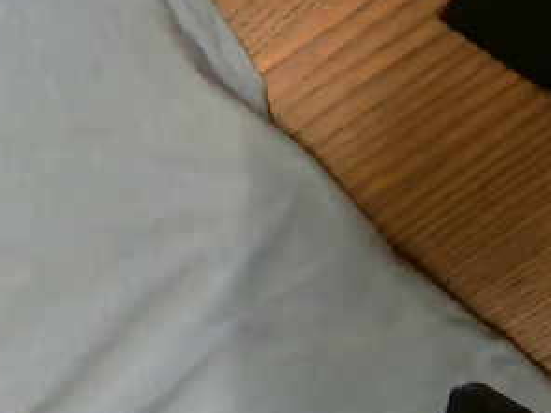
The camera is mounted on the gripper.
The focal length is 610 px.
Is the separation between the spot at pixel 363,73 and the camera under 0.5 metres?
Yes.
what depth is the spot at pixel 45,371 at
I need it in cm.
Around 27.9 centimetres.
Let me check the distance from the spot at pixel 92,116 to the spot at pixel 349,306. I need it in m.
Around 0.137 metres.
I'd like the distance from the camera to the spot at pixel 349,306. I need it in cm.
Around 26.0 centimetres.
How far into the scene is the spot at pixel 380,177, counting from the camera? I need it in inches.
Around 9.9 inches.
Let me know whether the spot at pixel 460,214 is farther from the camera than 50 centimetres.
No.
